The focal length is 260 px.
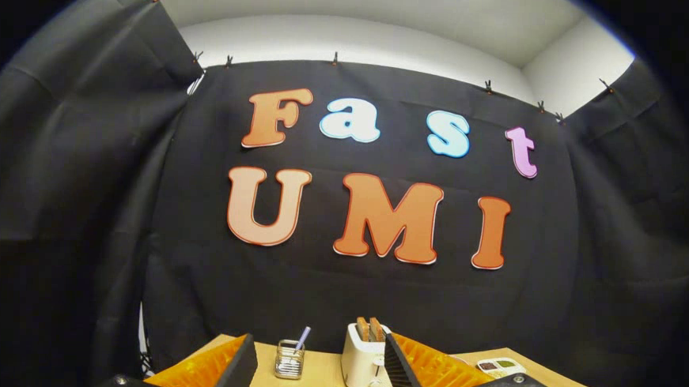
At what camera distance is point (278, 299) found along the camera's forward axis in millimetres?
757

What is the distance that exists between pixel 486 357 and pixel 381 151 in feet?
3.160

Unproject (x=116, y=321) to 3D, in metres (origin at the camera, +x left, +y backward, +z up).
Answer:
(0.794, -0.520, -0.473)

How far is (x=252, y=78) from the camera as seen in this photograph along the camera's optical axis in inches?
41.36

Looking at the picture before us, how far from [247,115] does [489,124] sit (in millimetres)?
1042

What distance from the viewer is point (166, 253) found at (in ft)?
2.558

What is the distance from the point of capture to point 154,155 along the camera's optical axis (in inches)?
32.63

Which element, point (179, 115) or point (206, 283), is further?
point (179, 115)

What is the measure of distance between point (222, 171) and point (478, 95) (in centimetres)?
123.1

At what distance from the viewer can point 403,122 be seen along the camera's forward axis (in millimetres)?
974

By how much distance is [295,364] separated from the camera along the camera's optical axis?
0.495m

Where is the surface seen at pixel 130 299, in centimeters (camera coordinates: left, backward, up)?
(76.9, -61.7, -40.4)

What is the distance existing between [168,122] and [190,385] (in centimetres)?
117.6

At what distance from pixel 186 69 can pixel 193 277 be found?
3.636 feet

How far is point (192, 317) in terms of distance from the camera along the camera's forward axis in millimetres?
730

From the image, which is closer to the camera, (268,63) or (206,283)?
(206,283)

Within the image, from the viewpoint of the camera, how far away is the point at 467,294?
78.3 centimetres

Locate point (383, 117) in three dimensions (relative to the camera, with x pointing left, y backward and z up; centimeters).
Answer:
(-15.5, -97.9, 34.9)

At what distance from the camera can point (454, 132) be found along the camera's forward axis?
3.197 ft

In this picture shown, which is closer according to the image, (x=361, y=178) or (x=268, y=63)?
(x=361, y=178)

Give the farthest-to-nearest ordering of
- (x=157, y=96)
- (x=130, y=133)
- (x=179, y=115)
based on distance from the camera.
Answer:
1. (x=179, y=115)
2. (x=157, y=96)
3. (x=130, y=133)

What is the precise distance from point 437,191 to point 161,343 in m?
1.246

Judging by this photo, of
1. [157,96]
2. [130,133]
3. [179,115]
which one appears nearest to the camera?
[130,133]
